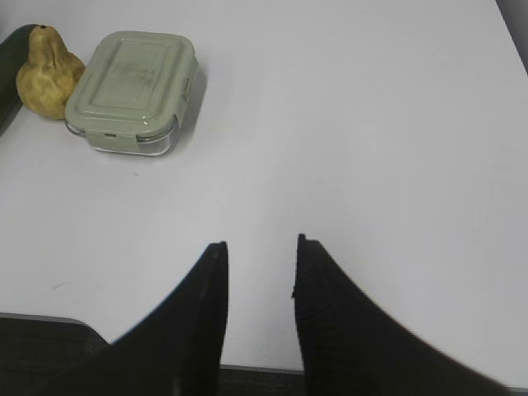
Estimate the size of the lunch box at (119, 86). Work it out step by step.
True span: about 10.5 cm
Opposite edges: (81, 75), (186, 107)
Span in pixels = sqrt((186 - 81)^2 + (107 - 75)^2) = 110 px
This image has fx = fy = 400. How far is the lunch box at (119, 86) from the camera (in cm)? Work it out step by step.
Depth = focal length * true span / span in pixels = 400 * 10.5 / 110 = 38.2 cm
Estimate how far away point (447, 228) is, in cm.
37.2
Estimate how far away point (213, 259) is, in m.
0.102
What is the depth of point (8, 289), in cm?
33.5
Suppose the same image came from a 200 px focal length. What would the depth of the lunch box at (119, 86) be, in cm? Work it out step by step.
Depth = focal length * true span / span in pixels = 200 * 10.5 / 110 = 19.1 cm
